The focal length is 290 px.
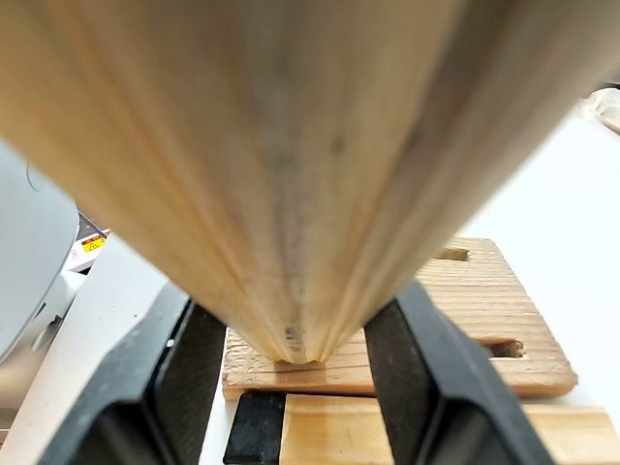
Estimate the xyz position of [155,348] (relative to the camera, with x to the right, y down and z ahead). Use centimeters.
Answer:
(-3.0, 2.0, 6.0)

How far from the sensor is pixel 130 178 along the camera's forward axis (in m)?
0.041

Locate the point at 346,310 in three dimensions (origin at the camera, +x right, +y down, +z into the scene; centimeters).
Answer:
(1.0, 1.5, 7.0)

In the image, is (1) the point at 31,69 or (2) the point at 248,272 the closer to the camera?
(1) the point at 31,69

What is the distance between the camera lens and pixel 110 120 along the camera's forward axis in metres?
0.035

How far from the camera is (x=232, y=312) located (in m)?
0.071

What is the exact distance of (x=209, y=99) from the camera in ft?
0.109

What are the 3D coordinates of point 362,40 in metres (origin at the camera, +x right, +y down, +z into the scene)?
(0.006, -0.021, 0.029)

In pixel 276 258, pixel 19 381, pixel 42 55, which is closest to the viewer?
pixel 42 55

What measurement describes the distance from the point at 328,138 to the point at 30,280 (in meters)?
0.220

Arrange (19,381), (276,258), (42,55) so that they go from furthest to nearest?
(19,381), (276,258), (42,55)

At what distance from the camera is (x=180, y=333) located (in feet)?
0.207

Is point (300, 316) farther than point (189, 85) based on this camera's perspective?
Yes

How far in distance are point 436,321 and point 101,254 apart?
0.284 metres

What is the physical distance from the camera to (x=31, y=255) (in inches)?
6.93

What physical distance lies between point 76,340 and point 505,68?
265 mm

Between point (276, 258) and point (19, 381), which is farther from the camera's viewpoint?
point (19, 381)

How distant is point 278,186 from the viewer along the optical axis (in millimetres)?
41

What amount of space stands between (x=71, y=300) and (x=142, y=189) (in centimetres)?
24.6

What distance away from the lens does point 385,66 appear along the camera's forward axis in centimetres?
3.1

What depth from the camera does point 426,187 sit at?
0.143 feet

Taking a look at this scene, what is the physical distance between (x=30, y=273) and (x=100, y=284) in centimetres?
6.4

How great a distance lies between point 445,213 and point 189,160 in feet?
0.132
